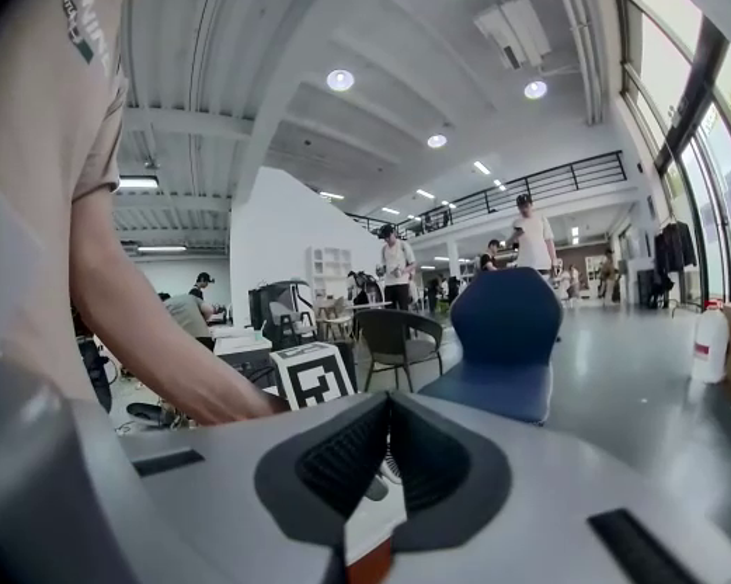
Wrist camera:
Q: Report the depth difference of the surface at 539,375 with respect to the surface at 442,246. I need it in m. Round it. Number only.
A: -5.7
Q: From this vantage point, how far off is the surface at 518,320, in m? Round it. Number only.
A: 0.7
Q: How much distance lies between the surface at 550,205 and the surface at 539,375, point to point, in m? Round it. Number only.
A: 5.5
